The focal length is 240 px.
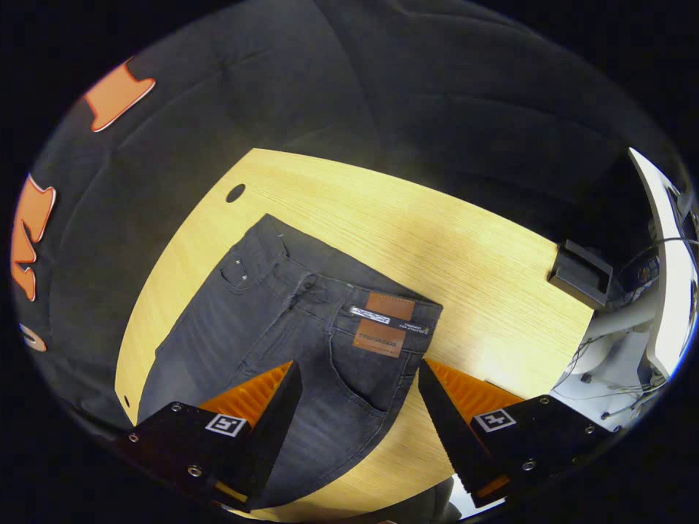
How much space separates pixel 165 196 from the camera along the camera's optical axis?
42.8 centimetres

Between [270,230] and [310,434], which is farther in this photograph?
[270,230]

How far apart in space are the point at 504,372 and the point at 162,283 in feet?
2.185

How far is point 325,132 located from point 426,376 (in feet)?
2.452

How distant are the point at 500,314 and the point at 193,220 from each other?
2.130 ft

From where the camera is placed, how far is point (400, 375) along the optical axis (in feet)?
0.606

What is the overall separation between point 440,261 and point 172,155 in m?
0.600

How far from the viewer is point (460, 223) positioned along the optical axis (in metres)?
0.250

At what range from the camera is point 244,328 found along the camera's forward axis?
0.893ft

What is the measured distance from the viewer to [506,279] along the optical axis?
20.1 centimetres

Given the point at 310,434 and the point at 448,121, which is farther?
the point at 448,121

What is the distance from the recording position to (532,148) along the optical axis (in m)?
0.410

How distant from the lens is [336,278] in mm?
267

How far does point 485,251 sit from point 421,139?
588 mm

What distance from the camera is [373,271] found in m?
0.261

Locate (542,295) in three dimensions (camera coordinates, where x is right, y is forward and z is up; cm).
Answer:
(19.7, 17.8, -3.7)

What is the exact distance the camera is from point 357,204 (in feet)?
1.055

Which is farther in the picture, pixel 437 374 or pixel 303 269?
pixel 303 269

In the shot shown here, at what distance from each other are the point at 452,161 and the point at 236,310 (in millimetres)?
773

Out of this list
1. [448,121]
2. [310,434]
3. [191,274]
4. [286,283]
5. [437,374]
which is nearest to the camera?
[437,374]

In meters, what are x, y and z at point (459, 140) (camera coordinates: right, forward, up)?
(0.330, 0.563, 0.420)

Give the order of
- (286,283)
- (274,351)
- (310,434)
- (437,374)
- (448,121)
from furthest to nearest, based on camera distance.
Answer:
(448,121), (286,283), (274,351), (310,434), (437,374)

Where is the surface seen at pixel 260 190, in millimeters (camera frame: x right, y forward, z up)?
(-182, 435, 167)
